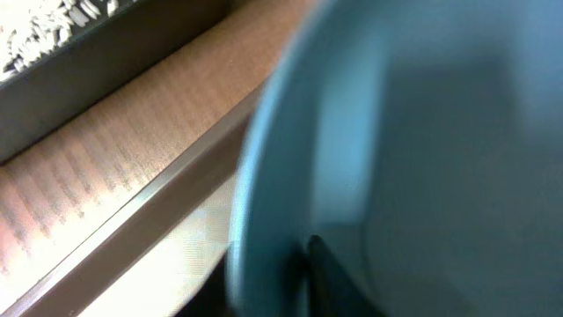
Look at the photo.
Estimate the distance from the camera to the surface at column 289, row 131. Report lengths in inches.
3.3in
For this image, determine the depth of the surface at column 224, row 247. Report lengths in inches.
4.1in
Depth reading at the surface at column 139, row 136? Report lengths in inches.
4.2in
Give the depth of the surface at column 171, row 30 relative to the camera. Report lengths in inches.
3.6in
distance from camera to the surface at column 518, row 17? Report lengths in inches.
3.7in
